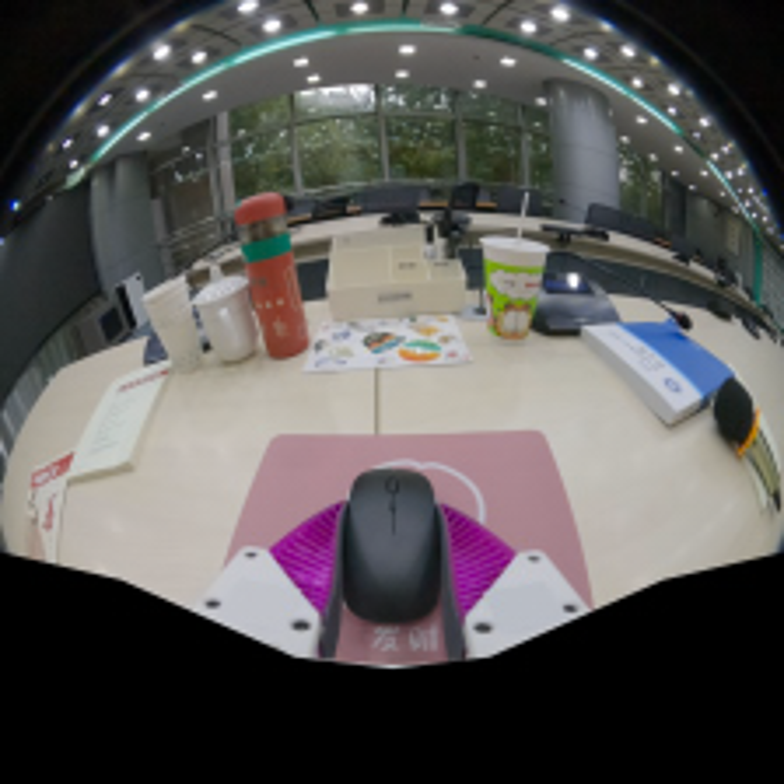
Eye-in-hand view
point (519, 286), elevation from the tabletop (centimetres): 8.5
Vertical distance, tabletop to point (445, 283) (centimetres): 5.1
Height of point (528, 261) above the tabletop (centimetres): 11.8
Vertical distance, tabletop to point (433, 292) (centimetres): 3.7
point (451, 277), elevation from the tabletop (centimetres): 5.4
